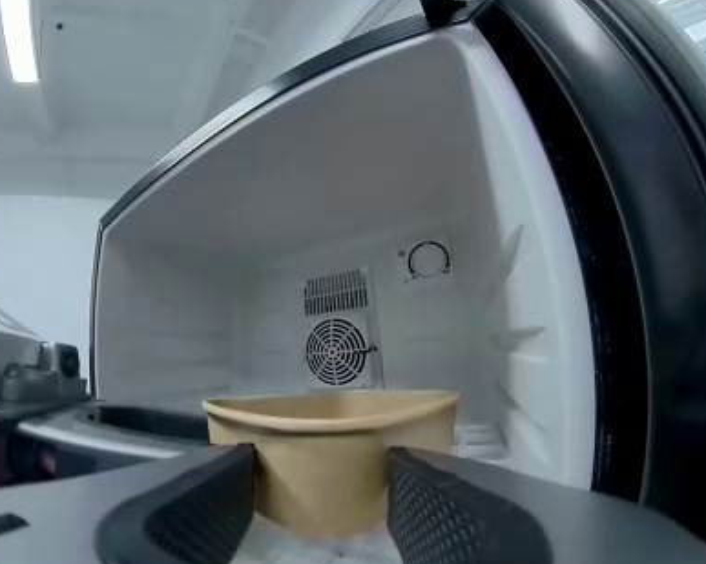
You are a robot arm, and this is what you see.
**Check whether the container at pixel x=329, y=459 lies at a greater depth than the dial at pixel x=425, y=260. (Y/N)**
N

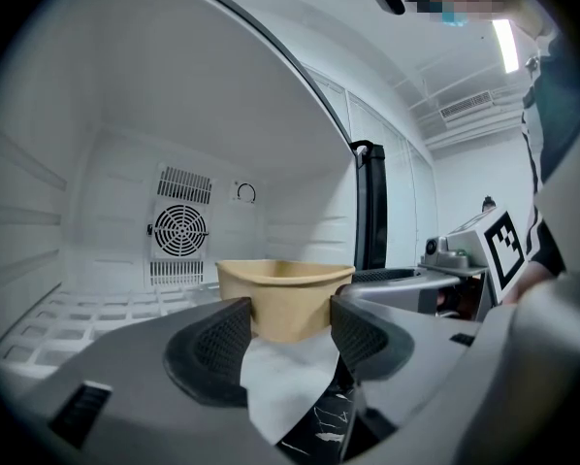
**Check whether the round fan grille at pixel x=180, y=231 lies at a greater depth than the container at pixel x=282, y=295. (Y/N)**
Y

